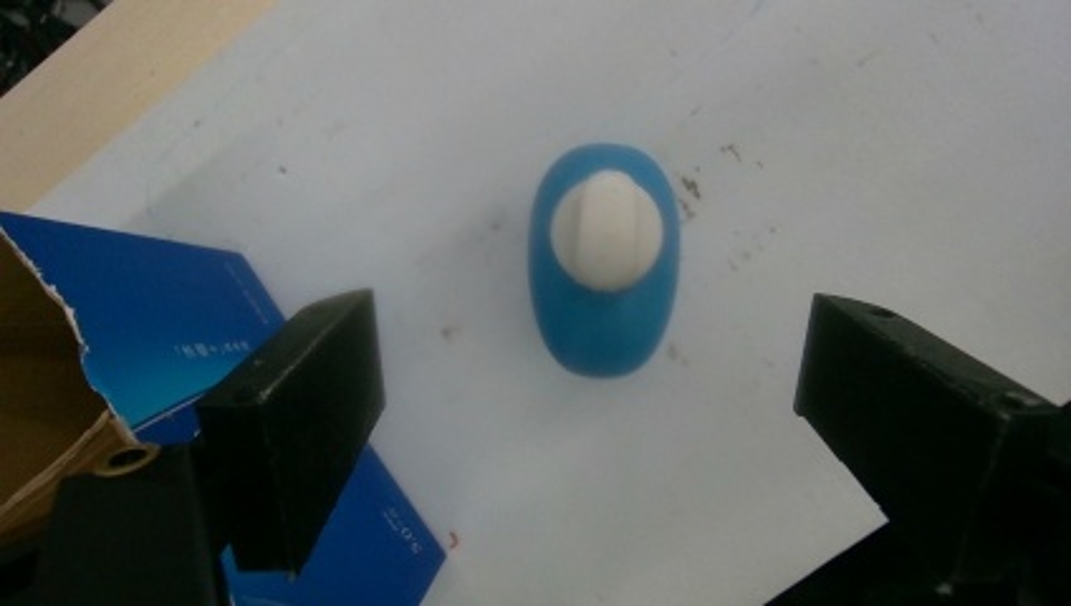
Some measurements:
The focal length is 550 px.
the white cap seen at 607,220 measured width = 0.032 metres.
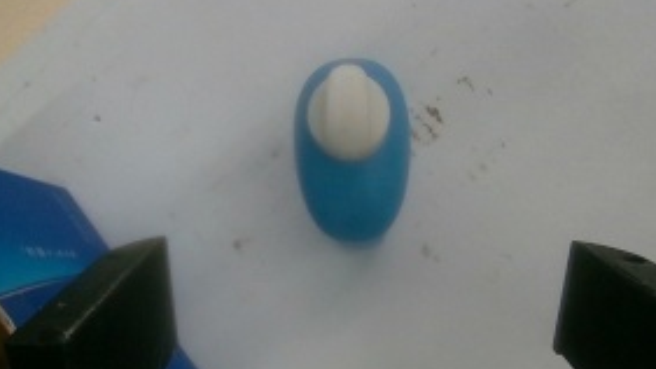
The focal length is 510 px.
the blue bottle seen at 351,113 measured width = 0.050 metres.
